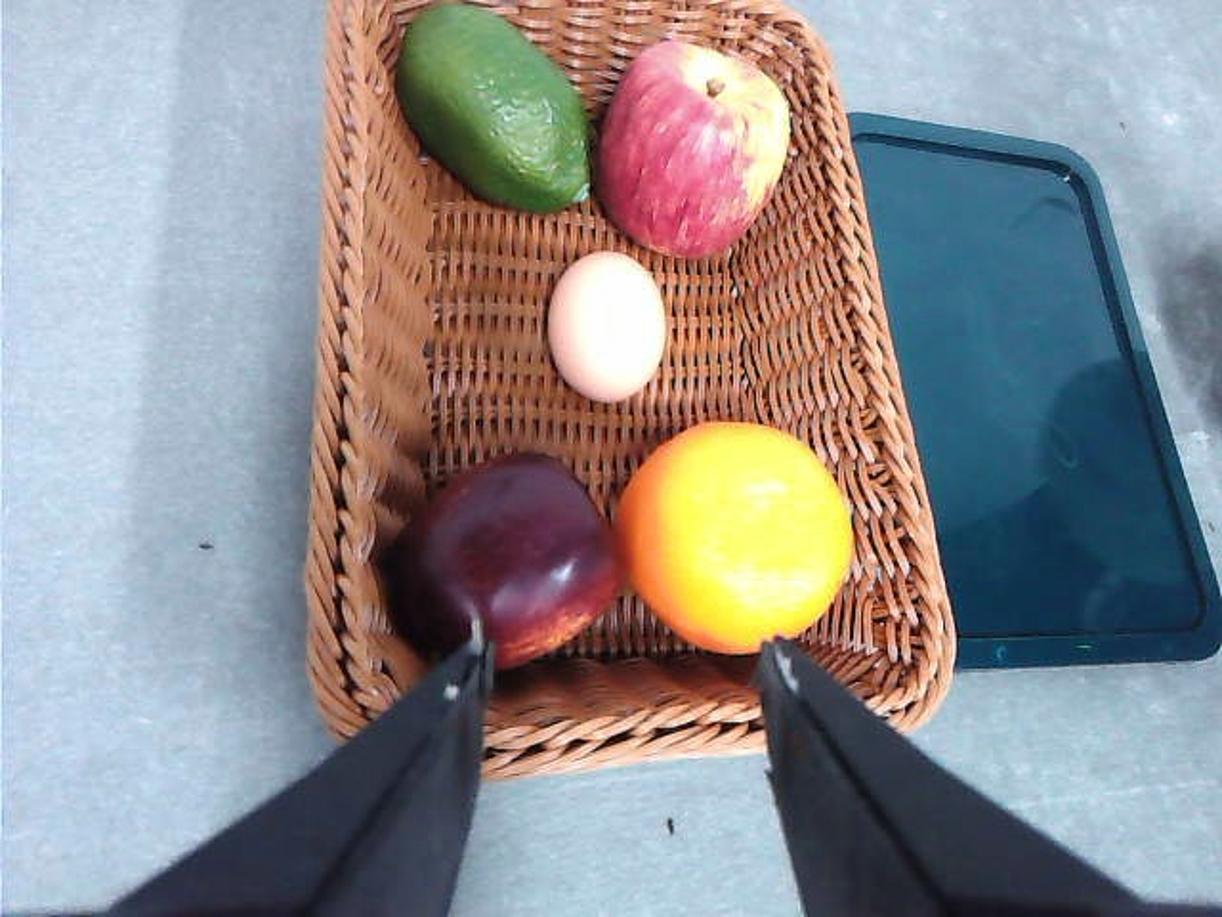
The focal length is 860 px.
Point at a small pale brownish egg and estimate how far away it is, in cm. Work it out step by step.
Position in the image: (608, 325)
Opposite edges: (608, 251), (608, 402)
Apparent size = 402 - 251 = 151 px
True size: about 5.6 cm
Depth = focal length * true size / apparent size = 860 * 5.6 / 151 = 31.9 cm
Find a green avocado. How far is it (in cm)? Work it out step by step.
Position in the image: (493, 106)
Opposite edges: (442, 166), (549, 59)
Apparent size = sqrt((549 - 442)^2 + (166 - 59)^2) = 151 px
True size: about 5.6 cm
Depth = focal length * true size / apparent size = 860 * 5.6 / 151 = 31.9 cm
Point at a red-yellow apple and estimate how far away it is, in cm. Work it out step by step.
Position in the image: (692, 146)
Opposite edges: (646, 248), (732, 56)
Apparent size = sqrt((732 - 646)^2 + (248 - 56)^2) = 210 px
True size: about 7.7 cm
Depth = focal length * true size / apparent size = 860 * 7.7 / 210 = 31.5 cm
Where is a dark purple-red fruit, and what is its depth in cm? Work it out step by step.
Position in the image: (506, 554)
Opposite edges: (406, 633), (590, 501)
Apparent size = sqrt((590 - 406)^2 + (633 - 501)^2) = 226 px
True size: about 6.7 cm
Depth = focal length * true size / apparent size = 860 * 6.7 / 226 = 25.5 cm
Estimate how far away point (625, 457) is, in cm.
33.2
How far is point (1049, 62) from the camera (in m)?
0.505
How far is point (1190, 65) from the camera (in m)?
0.545
